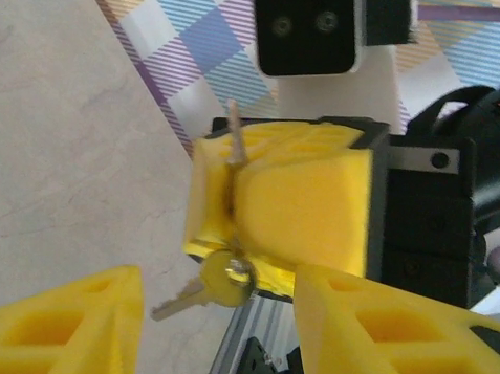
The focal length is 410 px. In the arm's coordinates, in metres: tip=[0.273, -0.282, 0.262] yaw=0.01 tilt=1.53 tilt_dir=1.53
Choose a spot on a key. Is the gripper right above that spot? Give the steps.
Key: pixel (224, 282)
Spot straight below the gripper: (218, 286)
Offset right in the picture: about 0.000 m
Offset up in the picture: about 0.000 m
Picture right, in the arm's axes = (cos(yaw), sin(yaw)) = (cos(0.01), sin(0.01)) = (1.000, 0.010)
Picture up, in the arm's axes = (-sin(yaw), cos(yaw)) = (-0.010, 1.000)
Move = offset right * picture right + offset up * picture up = 0.000 * (1.000, 0.010) + 0.000 * (-0.010, 1.000) = (0.000, 0.000) m
New position = tip + move = (0.273, -0.282) + (0.000, 0.000) = (0.273, -0.282) m
Length of the move = sqrt(0.000^2 + 0.000^2) = 0.000 m
Lined up (within 0.02 m)? 0.000 < 0.02, so yes
